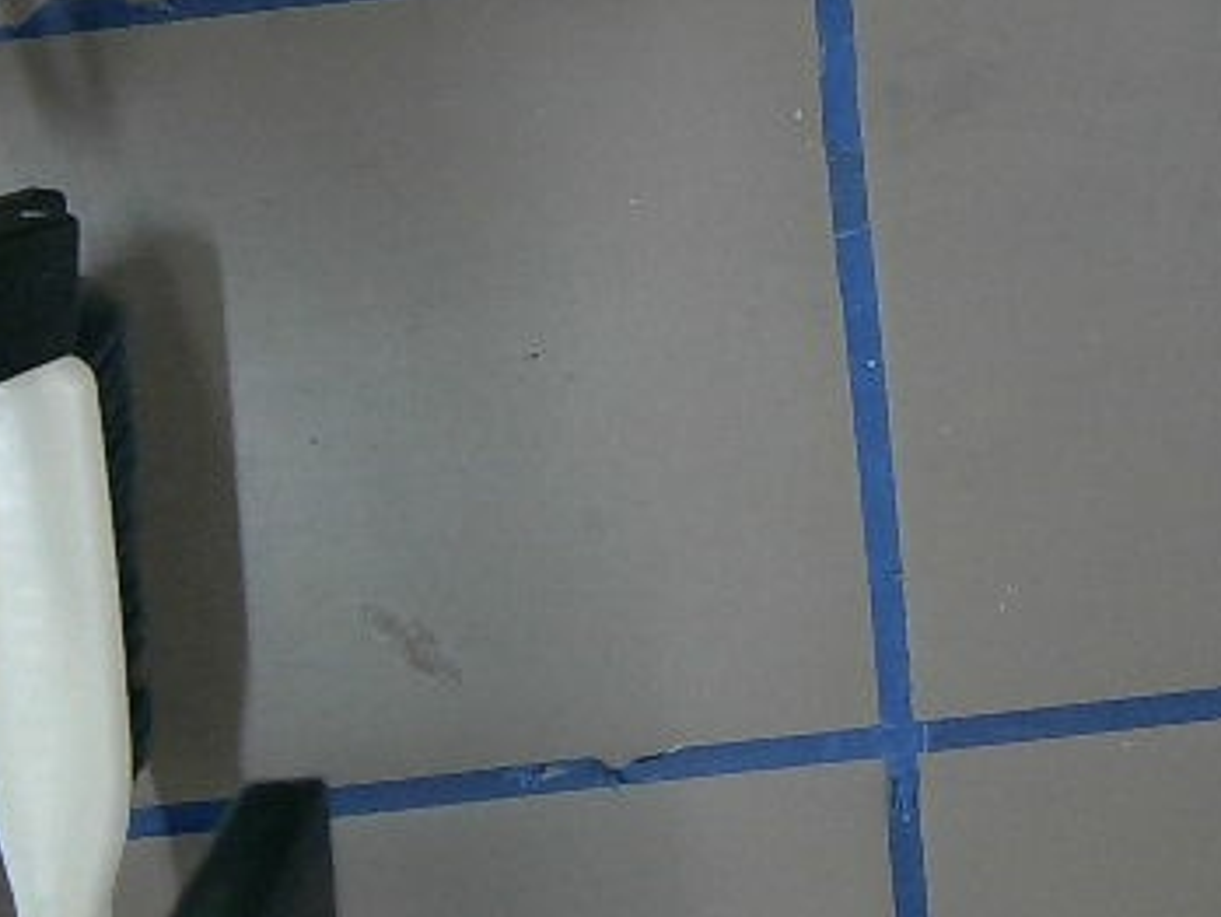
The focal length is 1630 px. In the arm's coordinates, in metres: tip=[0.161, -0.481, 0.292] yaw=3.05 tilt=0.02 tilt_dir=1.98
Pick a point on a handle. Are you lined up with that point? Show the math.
Handle: at (29, 484)
Going straight down, the gripper lands at: (728, 291)
Offset right in the picture ~ -0.176 m
Offset up in the picture ~ -0.035 m
Picture right, in the arm's axes = (cos(yaw), sin(yaw)) = (cos(3.05), sin(3.05)) = (-0.996, 0.091)
Picture up, in the arm's axes = (-sin(yaw), cos(yaw)) = (-0.091, -0.996)
Move = offset right * picture right + offset up * picture up = -0.176 * (-0.996, 0.091) + (-0.035) * (-0.091, -0.996) = (0.178, 0.019) m
Goal = tip + move = (0.161, -0.481) + (0.178, 0.019) = (0.339, -0.462) m
Length of the move = sqrt(0.178**2 + 0.019**2) = 0.179 m
Lined up (within 0.02 m)? 0.179 >= 0.02, so no
